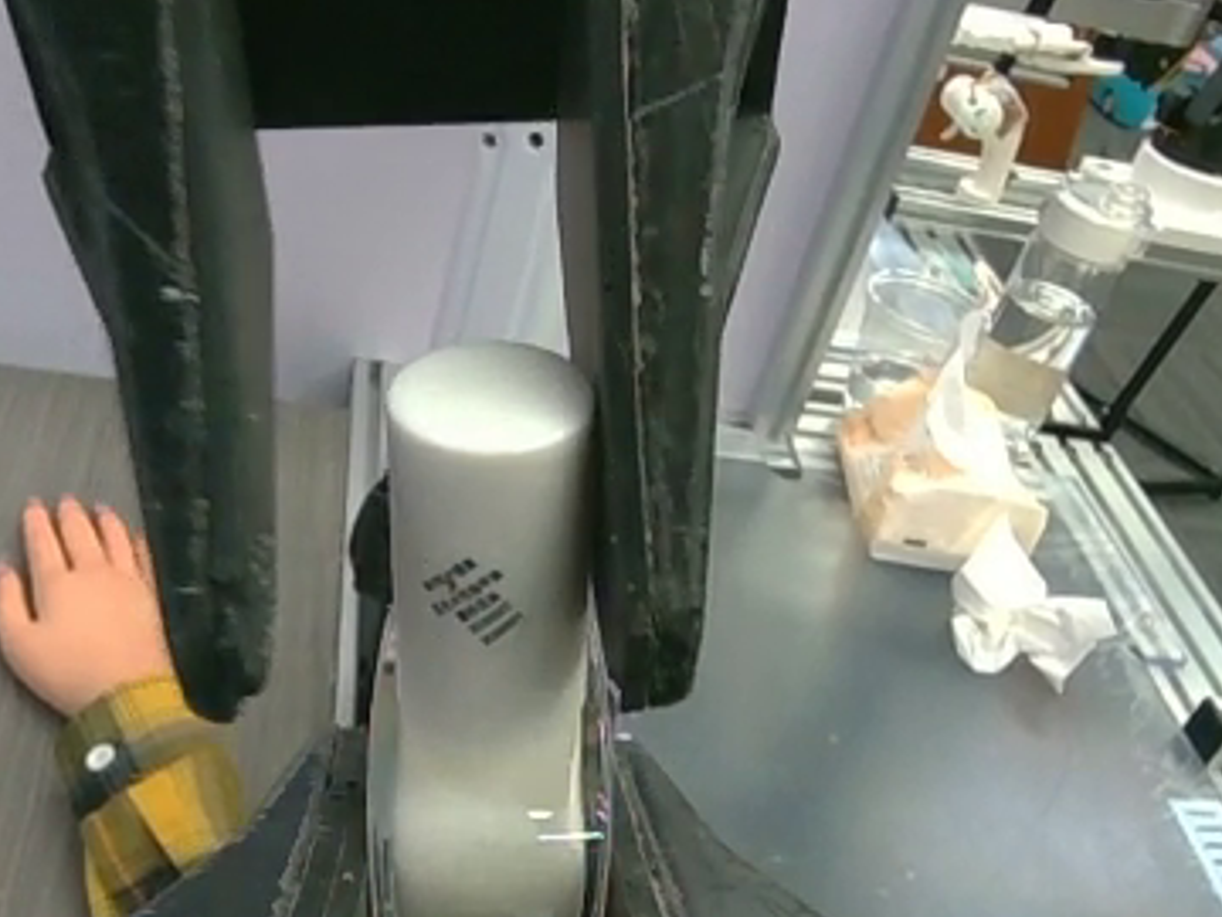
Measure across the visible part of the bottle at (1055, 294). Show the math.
Actual span ≈ 6.4 cm
Edges: (1012, 270), (1095, 317)
Span in the image = √((1095 - 1012)² + (317 - 270)²) = 95 px
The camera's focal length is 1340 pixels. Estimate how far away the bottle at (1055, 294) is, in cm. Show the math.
Depth = focal length · actual span / span in the image = 1340 · 6.4 / 95 = 90.3 cm
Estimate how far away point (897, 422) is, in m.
0.888
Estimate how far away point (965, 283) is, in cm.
120.4
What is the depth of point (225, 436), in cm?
9.3
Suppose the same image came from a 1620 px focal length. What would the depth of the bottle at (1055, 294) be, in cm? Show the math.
Depth = focal length · actual span / span in the image = 1620 · 6.4 / 95 = 109.1 cm
